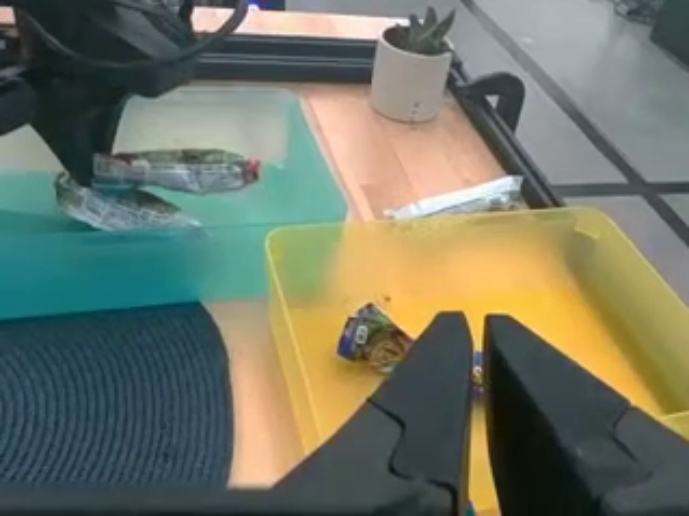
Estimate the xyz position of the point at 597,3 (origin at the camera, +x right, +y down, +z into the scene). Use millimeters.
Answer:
(1460, -1472, 3855)

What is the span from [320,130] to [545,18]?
10.677ft

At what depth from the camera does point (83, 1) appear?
373 millimetres

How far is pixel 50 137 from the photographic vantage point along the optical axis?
1.437 ft

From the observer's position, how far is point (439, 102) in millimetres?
714

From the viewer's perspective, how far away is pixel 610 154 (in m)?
2.504

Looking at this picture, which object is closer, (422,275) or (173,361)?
(173,361)

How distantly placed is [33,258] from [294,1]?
303.4cm

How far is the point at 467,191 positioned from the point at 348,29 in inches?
14.57

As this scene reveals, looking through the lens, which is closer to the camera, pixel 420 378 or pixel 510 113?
pixel 420 378

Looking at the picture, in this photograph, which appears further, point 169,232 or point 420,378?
point 169,232

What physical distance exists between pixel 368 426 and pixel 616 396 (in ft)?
0.096

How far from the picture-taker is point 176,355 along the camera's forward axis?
1.444 feet

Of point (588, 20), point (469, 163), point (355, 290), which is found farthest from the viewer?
point (588, 20)

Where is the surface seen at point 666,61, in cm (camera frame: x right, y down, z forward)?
(161.2, -98.5, 332.1)

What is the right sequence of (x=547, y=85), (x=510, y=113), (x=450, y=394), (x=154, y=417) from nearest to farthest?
(x=450, y=394) → (x=154, y=417) → (x=510, y=113) → (x=547, y=85)

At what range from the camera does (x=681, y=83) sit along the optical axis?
3133 mm

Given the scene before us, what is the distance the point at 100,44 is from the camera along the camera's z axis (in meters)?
0.393

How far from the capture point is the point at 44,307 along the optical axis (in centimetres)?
44.5

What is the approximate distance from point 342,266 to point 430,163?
22.4 cm

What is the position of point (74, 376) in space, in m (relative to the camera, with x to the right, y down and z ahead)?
(-0.155, 0.069, 0.419)

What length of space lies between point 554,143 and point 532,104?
299 millimetres

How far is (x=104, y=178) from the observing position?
1.585ft
